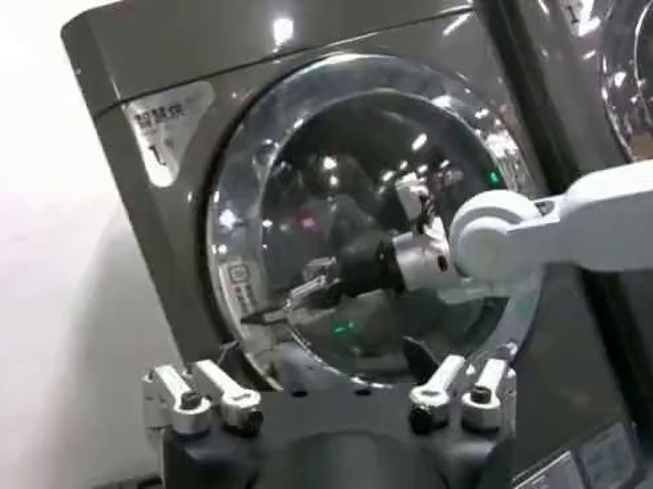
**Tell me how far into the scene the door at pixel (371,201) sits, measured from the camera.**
About 69.9 cm

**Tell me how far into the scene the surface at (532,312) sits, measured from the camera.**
About 71.6 cm

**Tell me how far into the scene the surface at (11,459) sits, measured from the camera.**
About 105.1 cm

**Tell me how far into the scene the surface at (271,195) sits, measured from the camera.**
About 63.7 cm

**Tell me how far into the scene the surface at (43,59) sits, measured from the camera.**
About 113.9 cm

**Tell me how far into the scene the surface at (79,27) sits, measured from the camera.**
About 57.6 cm

